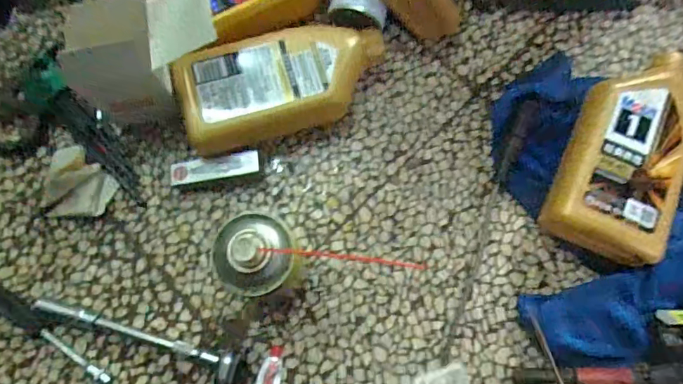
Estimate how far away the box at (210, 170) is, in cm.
51.7
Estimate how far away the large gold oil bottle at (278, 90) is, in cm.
51.9
